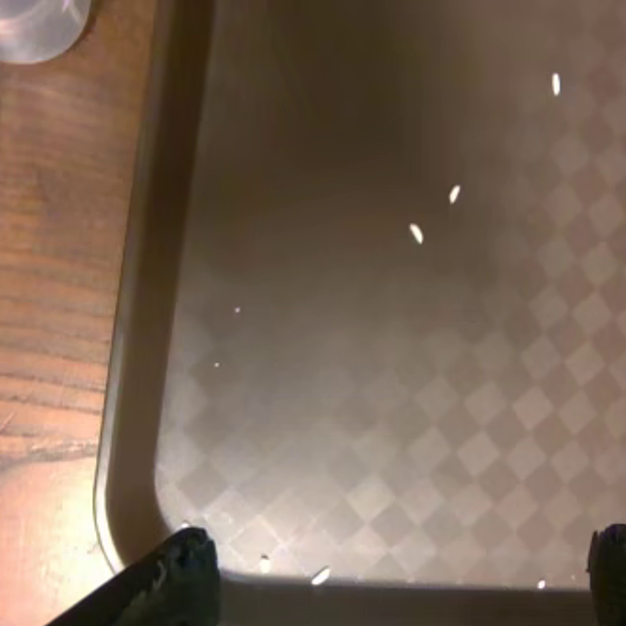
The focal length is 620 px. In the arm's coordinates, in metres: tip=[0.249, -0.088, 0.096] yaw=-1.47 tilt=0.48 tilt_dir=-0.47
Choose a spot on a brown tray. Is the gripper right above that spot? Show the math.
Brown tray: pixel (464, 386)
Going straight down, the gripper lands at: (306, 430)
Offset right in the picture ≈ 0.053 m
Offset up in the picture ≈ 0.013 m
Picture right, in the arm's axes = (cos(yaw), sin(yaw)) = (cos(-1.47), sin(-1.47)) = (0.101, -0.995)
Picture up, in the arm's axes = (-sin(yaw), cos(yaw)) = (0.995, 0.101)
Move = offset right × picture right + offset up × picture up = 0.053 × (0.101, -0.995) + 0.013 × (0.995, 0.101) = (0.018, -0.051) m
New position = tip + move = (0.249, -0.088) + (0.018, -0.051) = (0.267, -0.139) m
Distance to move = √(0.018² + (-0.051)²) = 0.054 m
Lined up (within 0.02 m)? 0.054 ≥ 0.02, so no
